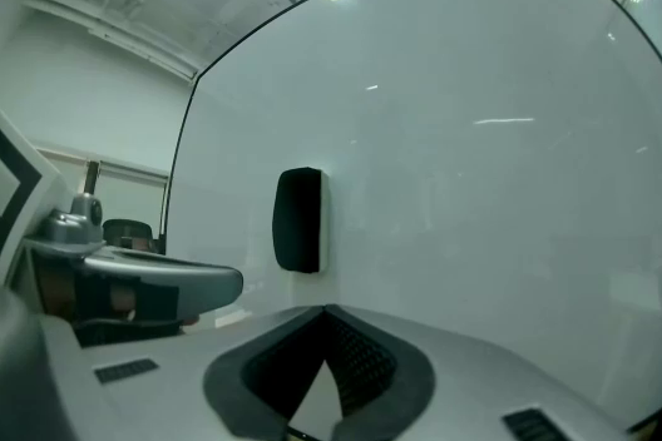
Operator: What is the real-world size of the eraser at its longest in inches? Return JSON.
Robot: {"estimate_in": 4.2}
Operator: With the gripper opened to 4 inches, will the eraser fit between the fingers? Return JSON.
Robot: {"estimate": true}
